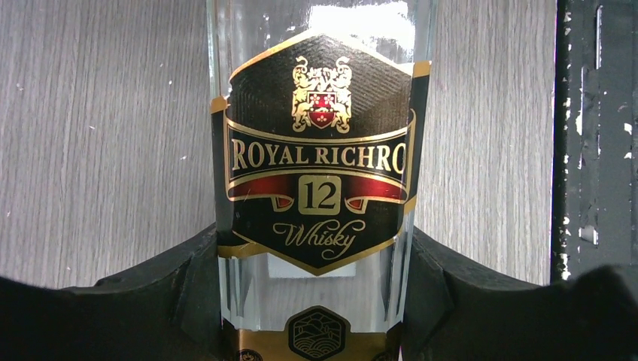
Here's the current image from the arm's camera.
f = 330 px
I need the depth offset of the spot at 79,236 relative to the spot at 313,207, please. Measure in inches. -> 3.6
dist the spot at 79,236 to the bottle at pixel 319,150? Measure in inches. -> 6.6
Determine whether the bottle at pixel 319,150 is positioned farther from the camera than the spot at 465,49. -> No
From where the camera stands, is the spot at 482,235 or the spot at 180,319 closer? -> spot at 180,319
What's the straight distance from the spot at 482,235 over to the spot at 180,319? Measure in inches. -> 6.5
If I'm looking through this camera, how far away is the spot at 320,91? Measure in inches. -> 3.3
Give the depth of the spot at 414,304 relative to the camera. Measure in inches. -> 3.9
